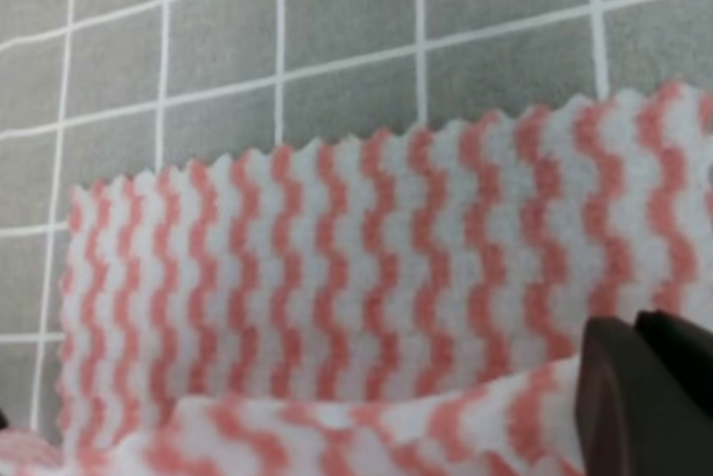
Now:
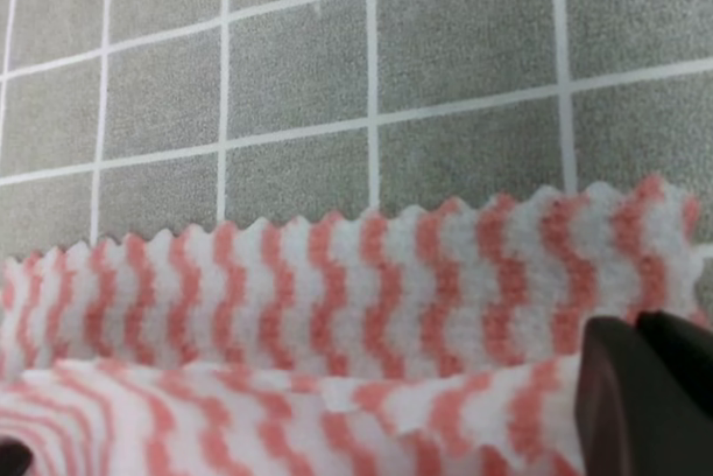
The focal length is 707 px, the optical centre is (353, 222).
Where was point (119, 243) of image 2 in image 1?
[182, 168]
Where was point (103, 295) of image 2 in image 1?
[169, 216]
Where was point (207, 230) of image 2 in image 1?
[266, 152]
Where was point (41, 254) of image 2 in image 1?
[108, 181]
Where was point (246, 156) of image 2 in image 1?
[302, 86]
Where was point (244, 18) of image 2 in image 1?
out of view
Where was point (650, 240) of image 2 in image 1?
[671, 135]
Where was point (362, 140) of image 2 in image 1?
[411, 65]
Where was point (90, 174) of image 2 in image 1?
[154, 111]
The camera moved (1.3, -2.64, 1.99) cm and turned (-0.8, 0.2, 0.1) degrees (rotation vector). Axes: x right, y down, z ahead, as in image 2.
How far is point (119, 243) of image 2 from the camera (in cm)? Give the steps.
In image 1: (182, 168)
Lens distortion: small
Without the rotation = (182, 168) rotated by (0.8, -0.2, -0.1) degrees = (179, 158)
Parallax in y = 158 − 243 = -85 px
Pixels from centre = 158 − 222 = -64 px
Depth = (focal length × move down − pixels from centre × move ahead) ÷ parallax = (707 × (-2.64) − (-64) × 1.99) ÷ (-85) = (-1866.48 − (-127.36)) ÷ (-85) = -1739.12 ÷ (-85) = 20.5 cm
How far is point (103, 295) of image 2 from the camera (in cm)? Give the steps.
In image 1: (169, 216)
Lens distortion: small
Without the rotation = (169, 216) rotated by (0.8, -0.2, -0.1) degrees = (166, 206)
Parallax in y = 206 − 295 = -89 px
Pixels from centre = 206 − 222 = -16 px
Depth = (focal length × move down − pixels from centre × move ahead) ÷ parallax = (707 × (-2.64) − (-16) × 1.99) ÷ (-89) = (-1866.48 − (-31.84)) ÷ (-89) = -1834.64 ÷ (-89) = 20.6 cm
